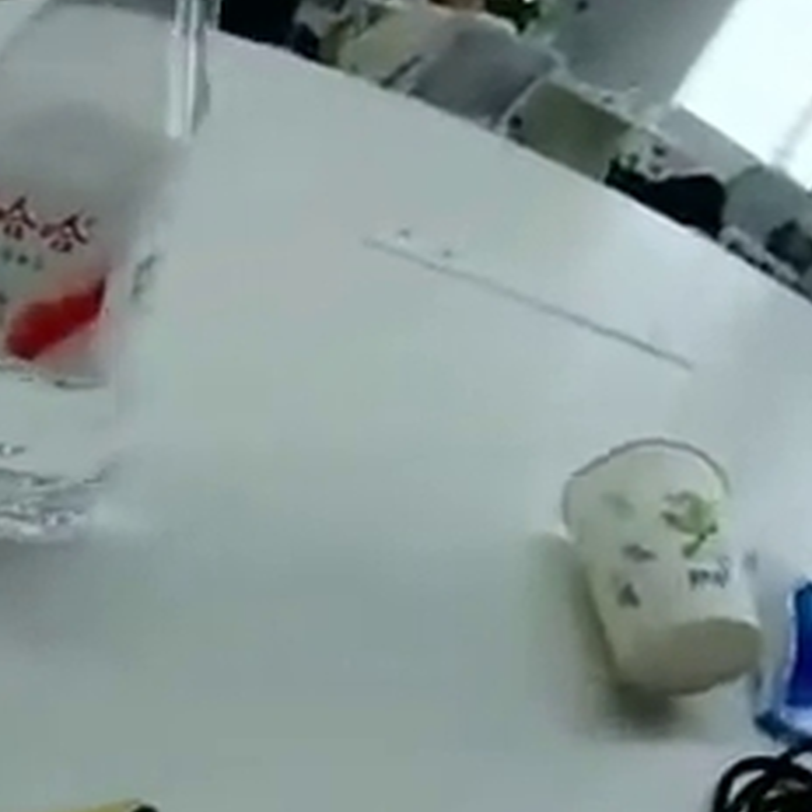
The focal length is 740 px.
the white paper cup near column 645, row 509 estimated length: 0.097 m.
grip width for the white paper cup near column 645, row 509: 0.057 m.
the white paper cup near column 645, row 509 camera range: 0.270 m.
